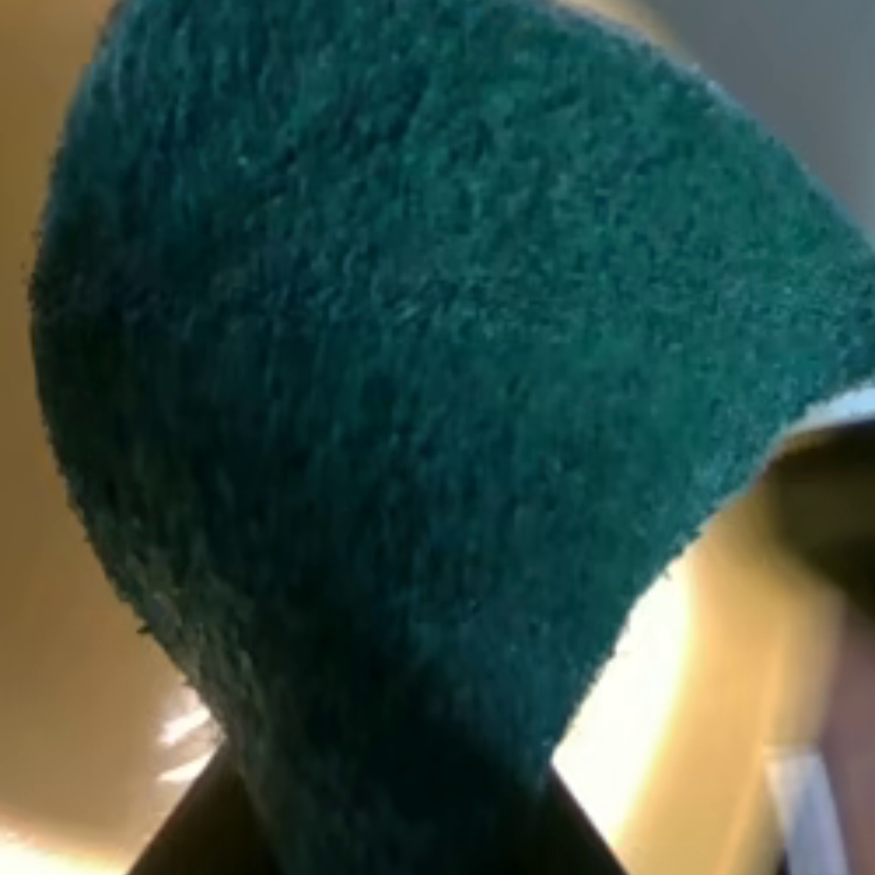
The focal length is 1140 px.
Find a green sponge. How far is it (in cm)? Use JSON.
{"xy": [453, 288], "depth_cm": 6.8}
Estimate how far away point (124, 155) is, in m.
0.07
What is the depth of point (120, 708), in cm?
14.7
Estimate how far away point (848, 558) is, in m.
0.16
